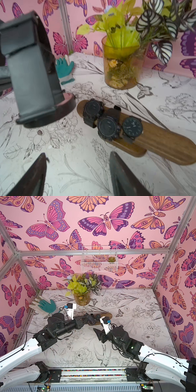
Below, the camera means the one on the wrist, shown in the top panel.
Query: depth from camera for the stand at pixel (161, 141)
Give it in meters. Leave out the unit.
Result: 0.242
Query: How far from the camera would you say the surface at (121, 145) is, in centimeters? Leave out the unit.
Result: 29.6
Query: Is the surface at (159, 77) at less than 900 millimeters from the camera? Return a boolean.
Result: True
